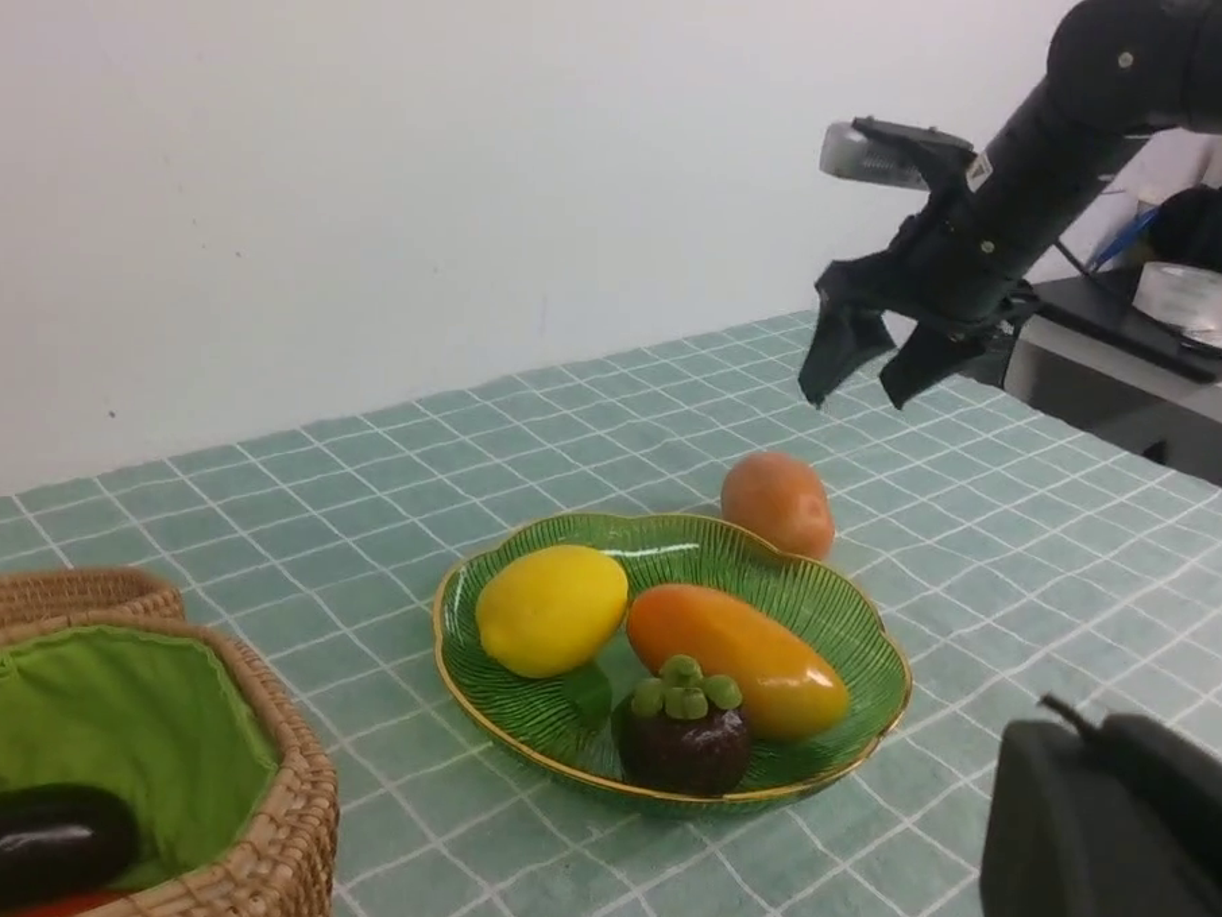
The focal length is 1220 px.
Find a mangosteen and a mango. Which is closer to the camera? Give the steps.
Mangosteen: pixel (684, 746), depth ~ 52.6 cm
Mango: pixel (689, 622), depth ~ 58.7 cm
Depths: 52.6 < 58.7
Answer: mangosteen
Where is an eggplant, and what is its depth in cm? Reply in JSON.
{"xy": [24, 847], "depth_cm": 42.7}
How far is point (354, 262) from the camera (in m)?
0.777
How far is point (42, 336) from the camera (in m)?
0.679
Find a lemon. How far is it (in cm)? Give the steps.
Position in the image: (552, 604)
Edges: (498, 662), (605, 555)
Apparent size = sqrt((605 - 498)**2 + (662 - 555)**2) = 151 px
True size ~ 7.6 cm
Depth = focal length * true size / apparent size = 1220 * 7.6 / 151 = 61.4 cm
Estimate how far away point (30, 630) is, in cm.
43.3
